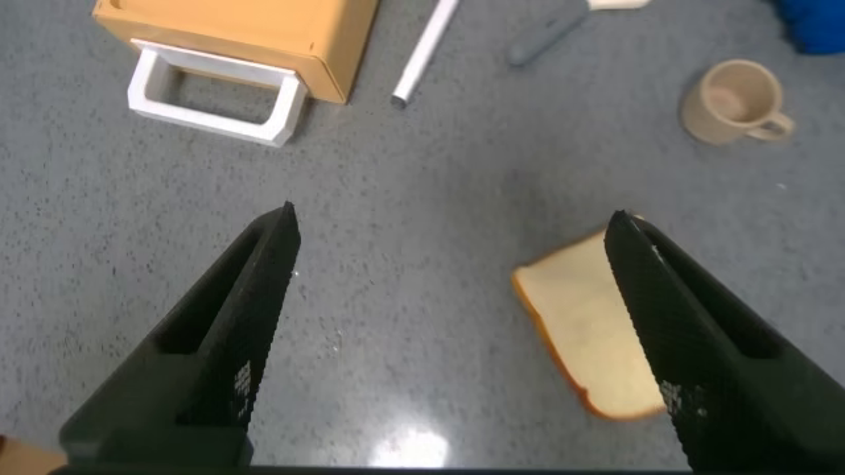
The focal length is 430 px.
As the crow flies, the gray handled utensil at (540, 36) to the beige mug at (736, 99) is six inches.
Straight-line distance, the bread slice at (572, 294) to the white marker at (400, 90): nine inches.
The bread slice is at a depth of thirteen inches.
